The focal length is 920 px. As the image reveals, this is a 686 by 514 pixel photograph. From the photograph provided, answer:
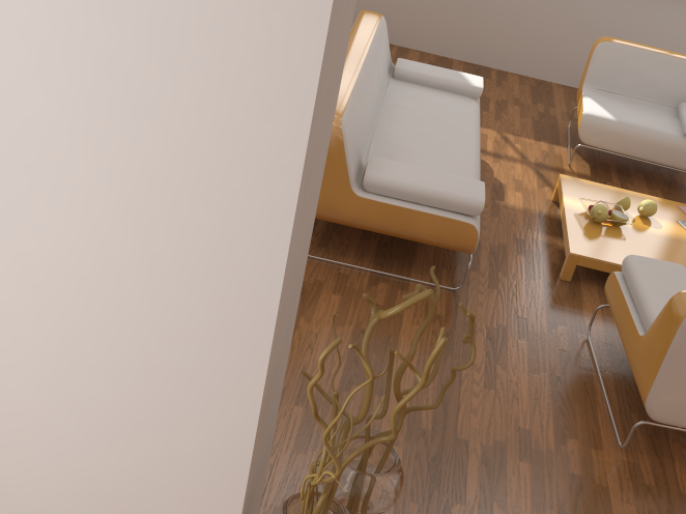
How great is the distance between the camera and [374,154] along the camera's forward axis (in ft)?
14.2

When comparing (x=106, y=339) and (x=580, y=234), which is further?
(x=580, y=234)

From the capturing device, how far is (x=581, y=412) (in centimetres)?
344

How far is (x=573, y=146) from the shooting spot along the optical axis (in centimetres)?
611

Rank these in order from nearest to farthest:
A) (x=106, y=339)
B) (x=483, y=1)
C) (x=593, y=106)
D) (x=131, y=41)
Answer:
(x=131, y=41)
(x=106, y=339)
(x=593, y=106)
(x=483, y=1)

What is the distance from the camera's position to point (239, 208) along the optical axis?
161 cm

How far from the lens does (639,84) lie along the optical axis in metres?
6.03

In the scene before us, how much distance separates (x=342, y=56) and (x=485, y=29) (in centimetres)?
580

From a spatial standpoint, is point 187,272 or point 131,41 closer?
point 131,41

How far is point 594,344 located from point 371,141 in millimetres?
1435

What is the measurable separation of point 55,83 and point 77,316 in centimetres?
46

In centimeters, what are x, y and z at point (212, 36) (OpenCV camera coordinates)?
(-21, -35, 148)

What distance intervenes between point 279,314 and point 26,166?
522 mm

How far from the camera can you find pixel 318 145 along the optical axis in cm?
171

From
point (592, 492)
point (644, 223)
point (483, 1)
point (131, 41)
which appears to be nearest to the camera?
point (131, 41)

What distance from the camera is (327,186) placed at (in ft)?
12.9

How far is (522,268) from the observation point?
4408 mm

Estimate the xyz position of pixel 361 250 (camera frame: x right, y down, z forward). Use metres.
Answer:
(0.08, -0.03, 4.26)

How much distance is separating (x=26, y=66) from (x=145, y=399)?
2.22 feet

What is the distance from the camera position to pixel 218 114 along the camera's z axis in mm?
1540

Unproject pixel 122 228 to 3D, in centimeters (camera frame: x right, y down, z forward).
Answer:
(-40, -5, 167)

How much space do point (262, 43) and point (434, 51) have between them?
20.1ft

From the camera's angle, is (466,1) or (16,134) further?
(466,1)
